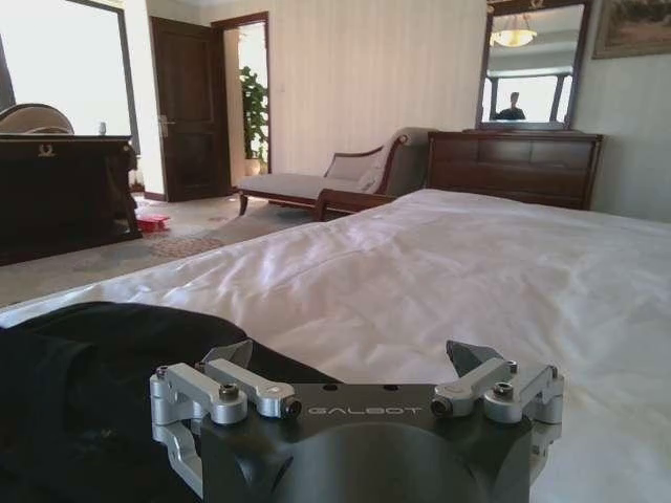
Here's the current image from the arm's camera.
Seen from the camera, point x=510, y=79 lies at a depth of 3.17 m.
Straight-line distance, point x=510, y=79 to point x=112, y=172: 3.27 m.
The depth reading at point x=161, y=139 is 4.71 m.
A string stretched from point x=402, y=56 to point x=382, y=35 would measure 0.29 m.
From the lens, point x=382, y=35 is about 3.73 m away.
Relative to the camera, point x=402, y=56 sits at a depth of 3.67 m.
